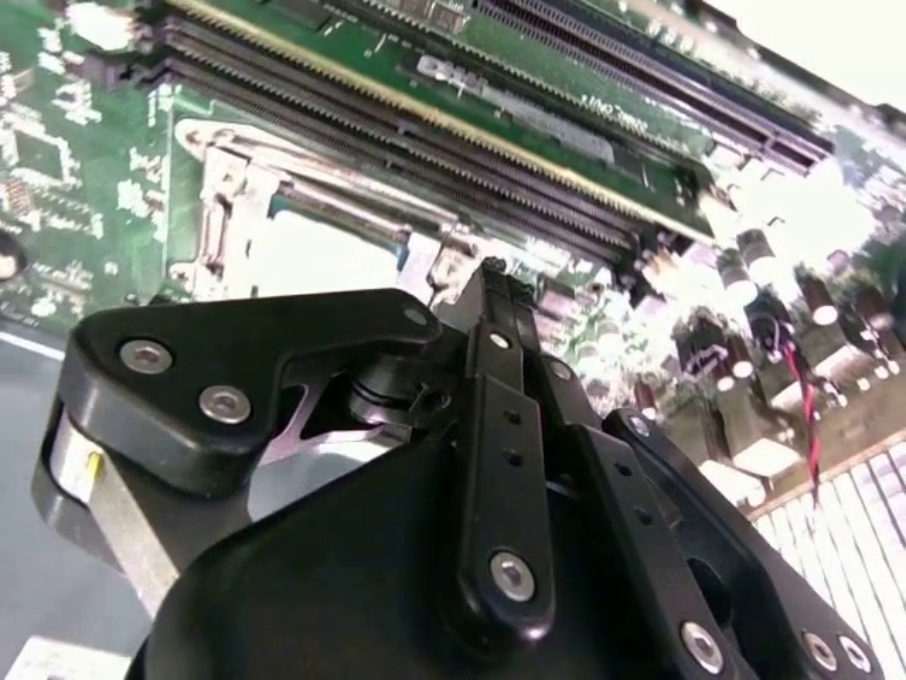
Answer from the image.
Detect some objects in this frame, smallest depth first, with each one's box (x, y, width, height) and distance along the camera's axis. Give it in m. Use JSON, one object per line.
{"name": "green motherboard", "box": [0, 0, 906, 334], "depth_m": 0.124}
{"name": "green RAM stick", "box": [163, 0, 548, 239], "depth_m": 0.127}
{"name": "black cylindrical capacitor", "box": [736, 230, 40, 55], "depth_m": 0.155}
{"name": "black cylindrical capacitor", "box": [797, 273, 41, 53], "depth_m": 0.158}
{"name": "red wire", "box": [784, 346, 37, 158], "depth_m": 0.159}
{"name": "black cylindrical capacitor", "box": [716, 248, 41, 58], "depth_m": 0.160}
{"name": "black cylindrical capacitor", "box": [854, 285, 39, 45], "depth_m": 0.161}
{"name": "black cylindrical capacitor", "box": [726, 333, 29, 47], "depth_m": 0.175}
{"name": "black cylindrical capacitor", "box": [712, 358, 24, 34], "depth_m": 0.180}
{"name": "black cylindrical capacitor", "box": [633, 380, 24, 39], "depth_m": 0.202}

